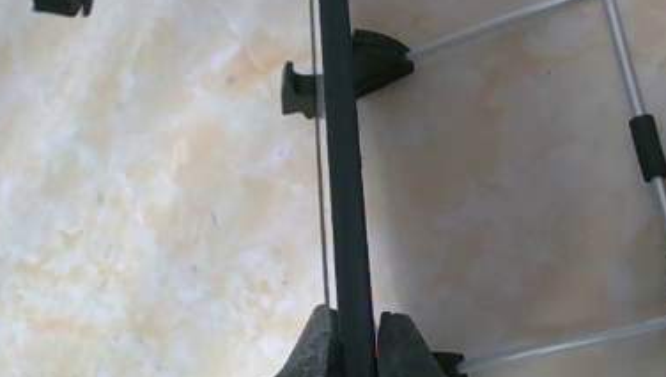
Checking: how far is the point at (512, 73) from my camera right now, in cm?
About 34.8 cm.

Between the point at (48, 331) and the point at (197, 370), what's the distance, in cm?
About 13.9 cm.

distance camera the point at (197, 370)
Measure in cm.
About 42.1 cm.

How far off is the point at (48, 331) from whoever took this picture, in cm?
About 50.7 cm.

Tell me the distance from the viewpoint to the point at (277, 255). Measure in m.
About 0.406 m.

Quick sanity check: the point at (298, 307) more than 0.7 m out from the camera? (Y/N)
N.

